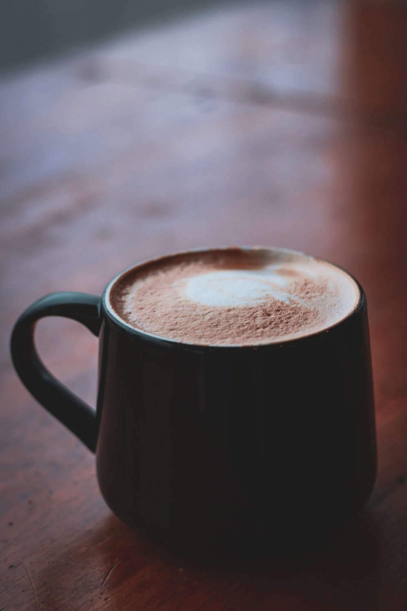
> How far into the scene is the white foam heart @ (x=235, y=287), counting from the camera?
approximately 34.6 cm
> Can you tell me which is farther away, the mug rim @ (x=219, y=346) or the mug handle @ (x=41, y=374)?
the mug handle
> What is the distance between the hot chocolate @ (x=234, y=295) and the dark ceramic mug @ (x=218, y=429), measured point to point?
approximately 5.0 cm
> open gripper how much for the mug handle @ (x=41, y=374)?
approximately 3.2 cm
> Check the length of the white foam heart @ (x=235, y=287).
approximately 4.0 cm
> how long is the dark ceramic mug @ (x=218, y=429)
approximately 11.7 cm
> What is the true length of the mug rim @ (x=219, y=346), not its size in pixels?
approximately 8.2 cm
